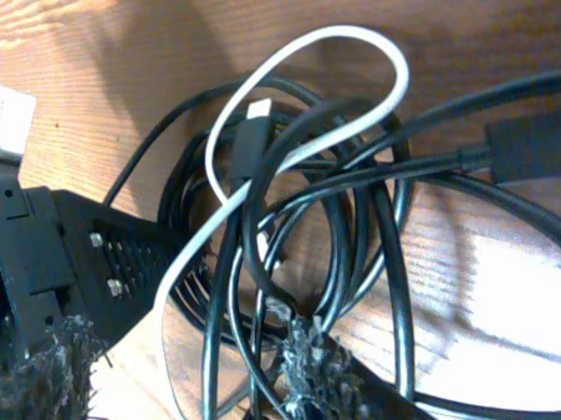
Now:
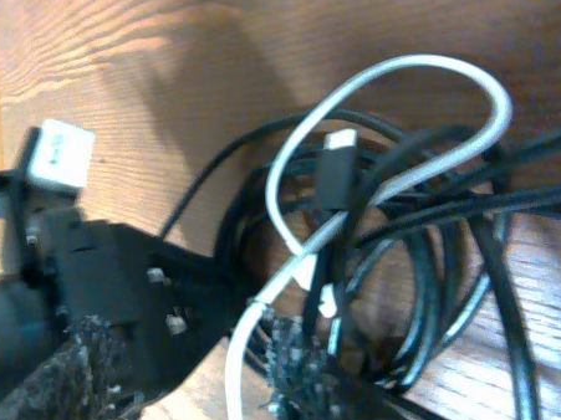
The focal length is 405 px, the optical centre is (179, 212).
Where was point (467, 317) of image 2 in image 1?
[374, 276]
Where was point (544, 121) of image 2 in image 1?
[442, 92]
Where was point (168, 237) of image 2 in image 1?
[116, 202]
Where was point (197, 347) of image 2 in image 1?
[137, 307]
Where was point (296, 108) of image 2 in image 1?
[235, 75]
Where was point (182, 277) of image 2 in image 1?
[124, 241]
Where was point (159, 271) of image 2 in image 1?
[99, 236]
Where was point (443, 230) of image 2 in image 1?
[356, 193]
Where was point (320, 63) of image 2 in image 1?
[255, 30]
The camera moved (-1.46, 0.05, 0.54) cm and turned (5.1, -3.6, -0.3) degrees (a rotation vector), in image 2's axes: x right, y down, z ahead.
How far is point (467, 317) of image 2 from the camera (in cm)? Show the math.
Match in image 1: (374, 276)
Lens distortion: small
Without the rotation = (374, 276) rotated by (-5.1, 3.6, 0.3) degrees = (410, 318)
Disparity in x = 410 - 467 = -57 px
Pixels from centre = 410 - 179 = 231 px
Depth = (focal length · move right - pixels from centre · move ahead) / disparity = (405 · (-1.46) - 231 · 0.54) / (-57) = (-591.3 - 124.74) / (-57) = -716.04 / (-57) = 12.6 cm
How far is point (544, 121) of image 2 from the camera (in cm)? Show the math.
Match in image 1: (442, 92)
Lens distortion: small
Without the rotation = (442, 92) rotated by (-5.1, 3.6, 0.3) degrees = (474, 127)
Disparity in x = 474 - 544 = -70 px
Pixels from centre = 474 - 179 = 295 px
Depth = (focal length · move right - pixels from centre · move ahead) / disparity = (405 · (-1.46) - 295 · 0.54) / (-70) = (-591.3 - 159.3) / (-70) = -750.6 / (-70) = 10.7 cm
